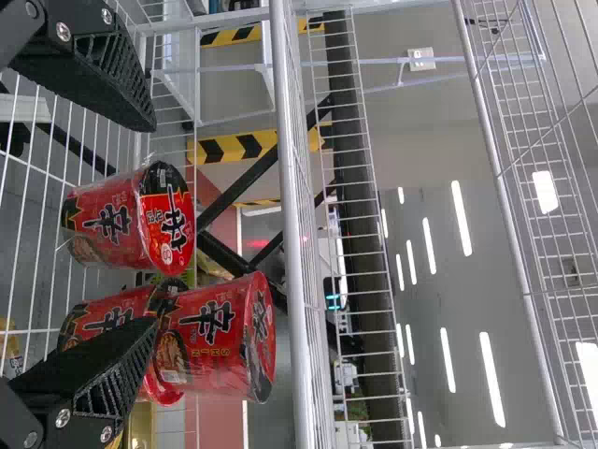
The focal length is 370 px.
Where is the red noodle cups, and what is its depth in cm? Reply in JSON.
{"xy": [131, 217], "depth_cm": 37.7}
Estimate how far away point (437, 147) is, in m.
1.847
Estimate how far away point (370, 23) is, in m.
1.834
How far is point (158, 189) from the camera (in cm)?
42.1
